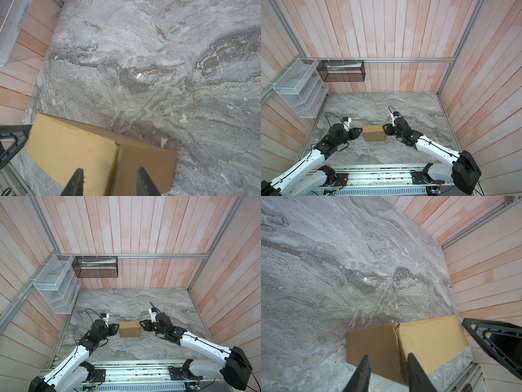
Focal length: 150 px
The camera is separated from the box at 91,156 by 122 mm.
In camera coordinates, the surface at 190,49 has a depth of 273 mm.
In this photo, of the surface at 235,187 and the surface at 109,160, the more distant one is the surface at 235,187.
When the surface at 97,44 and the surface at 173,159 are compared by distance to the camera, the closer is the surface at 173,159.
